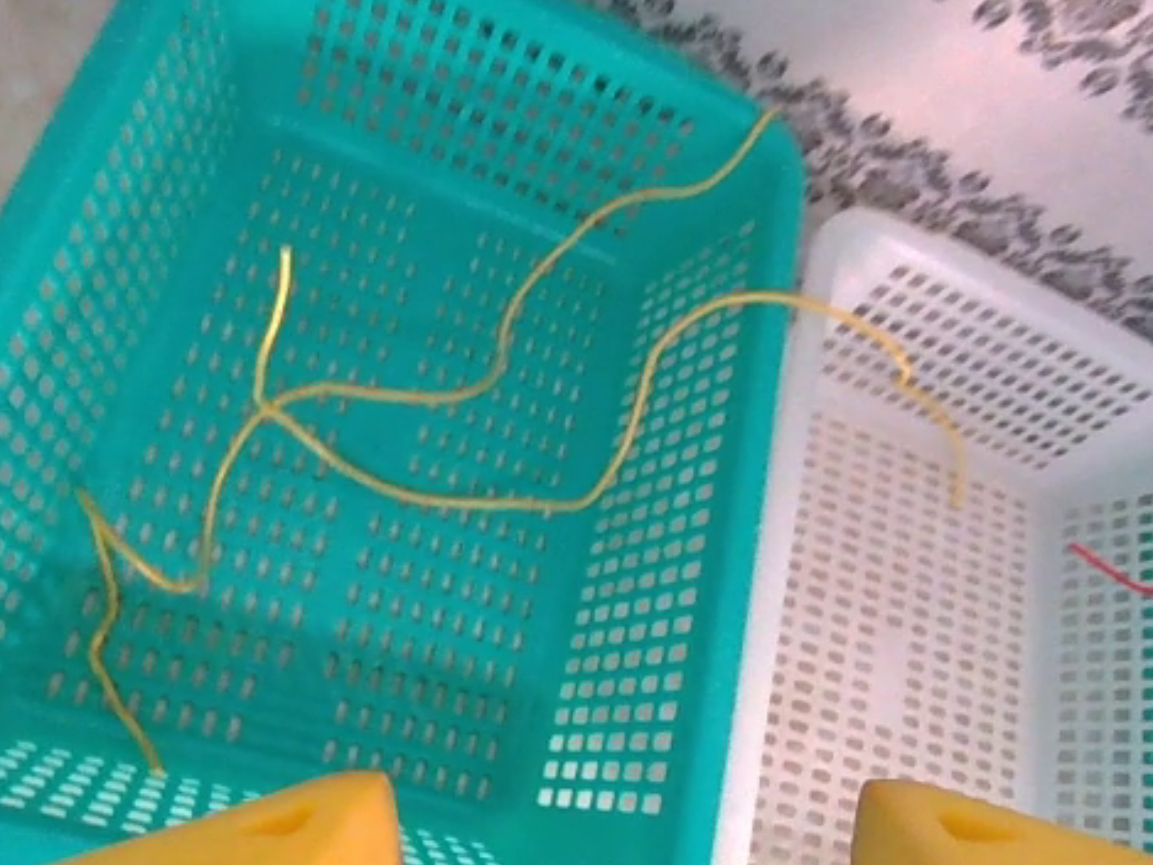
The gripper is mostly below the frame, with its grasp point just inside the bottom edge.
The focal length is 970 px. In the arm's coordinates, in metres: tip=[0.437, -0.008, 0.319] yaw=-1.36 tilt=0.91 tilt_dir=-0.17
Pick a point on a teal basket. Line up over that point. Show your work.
Teal basket: pixel (308, 77)
Where the gripper would land: (264, 840)
Error right in the image ≈ -0.027 m (measured in the arm's xy plane; from this camera angle, the point appears right of the landing spot)
Error up in the image ≈ 0.314 m
Image right, in the arm's axes = (cos(yaw), sin(yaw)) = (cos(-1.36), sin(-1.36)) = (0.209, -0.978)
Image up, in the arm's axes = (-sin(yaw), cos(yaw)) = (0.978, 0.209)
Move = error right * image right + error up * image up = -0.027 * (0.209, -0.978) + 0.314 * (0.978, 0.209) = (0.301, 0.092) m
Target = tip + move = (0.437, -0.008) + (0.301, 0.092) = (0.738, 0.084) m
Distance to move = sqrt(0.301^2 + 0.092^2) = 0.315 m
Already lined up (within 0.02 m)? 0.315 >= 0.02, so no
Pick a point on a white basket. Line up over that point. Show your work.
White basket: pixel (955, 654)
Where the gripper would land: (264, 840)
Error right in the image ≈ 0.326 m
Error up in the image ≈ 0.093 m
Image right, in the arm's axes = (cos(yaw), sin(yaw)) = (cos(-1.36), sin(-1.36)) = (0.209, -0.978)
Image up, in the arm's axes = (-sin(yaw), cos(yaw)) = (0.978, 0.209)
Move = error right * image right + error up * image up = 0.326 * (0.209, -0.978) + 0.093 * (0.978, 0.209) = (0.159, -0.299) m
Target = tip + move = (0.437, -0.008) + (0.159, -0.299) = (0.596, -0.307) m
Distance to move = sqrt(0.159^2 + (-0.299)^2) = 0.339 m
Already lined up (within 0.02 m)? 0.339 >= 0.02, so no
